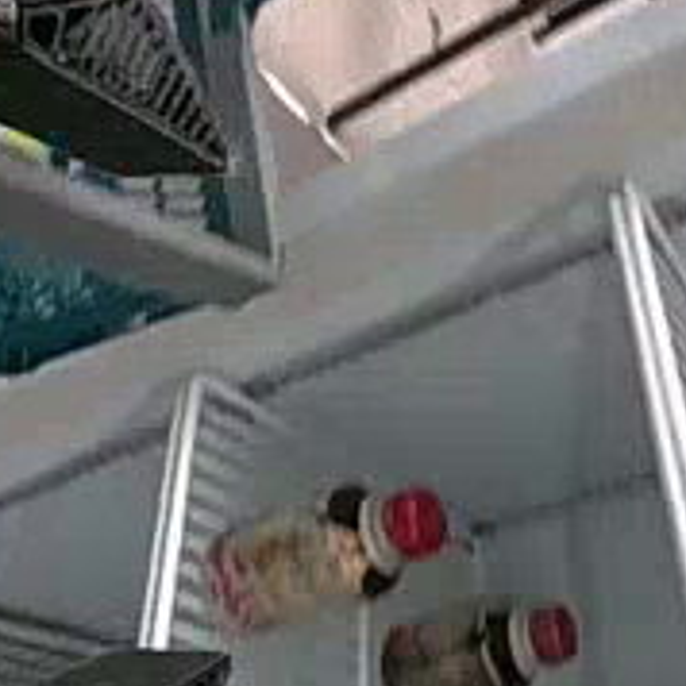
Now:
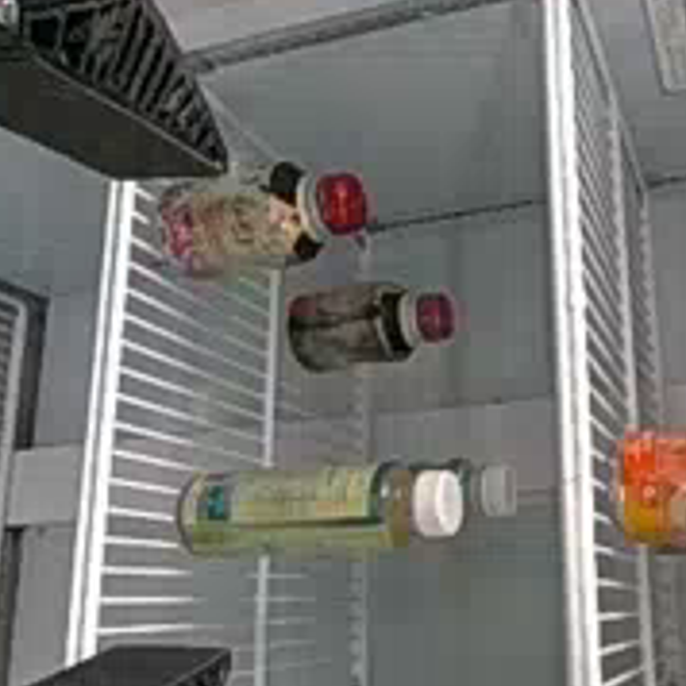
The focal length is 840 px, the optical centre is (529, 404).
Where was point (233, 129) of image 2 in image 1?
[307, 450]
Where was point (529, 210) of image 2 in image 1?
[642, 487]
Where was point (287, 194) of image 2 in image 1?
[349, 521]
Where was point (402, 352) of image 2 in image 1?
[518, 685]
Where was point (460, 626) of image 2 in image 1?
out of view
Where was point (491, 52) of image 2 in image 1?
[571, 320]
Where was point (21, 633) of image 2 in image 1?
out of view
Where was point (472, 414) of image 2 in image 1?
out of view
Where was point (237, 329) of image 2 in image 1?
[320, 680]
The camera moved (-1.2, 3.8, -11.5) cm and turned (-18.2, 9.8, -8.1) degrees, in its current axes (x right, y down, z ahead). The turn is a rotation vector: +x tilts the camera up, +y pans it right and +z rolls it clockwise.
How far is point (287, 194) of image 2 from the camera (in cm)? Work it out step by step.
Match in image 1: (349, 521)
Lens distortion: small
With the camera's turn undone = (349, 521) rotated by (18.2, -9.8, 8.1) degrees = (191, 212)
Disparity in x = 191 - 287 = -96 px
Pixels from centre = 191 - 529 = -338 px
Depth = (focal length * move right - pixels from centre * move ahead) / disparity = (840 * (-1.2) - (-338) * (-11.5)) / (-96) = (-1008 - 3887) / (-96) = -4895 / (-96) = 51.0 cm
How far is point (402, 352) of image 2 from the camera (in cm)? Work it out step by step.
Match in image 1: (518, 685)
Lens distortion: small
With the camera's turn undone = (518, 685) rotated by (18.2, -9.8, 8.1) degrees = (356, 397)
Disparity in x = 356 - 402 = -46 px
Pixels from centre = 356 - 529 = -173 px
Depth = (focal length * move right - pixels from centre * move ahead) / disparity = (840 * (-1.2) - (-173) * (-11.5)) / (-46) = (-1008 - 1989.5) / (-46) = -2997.5 / (-46) = 65.2 cm
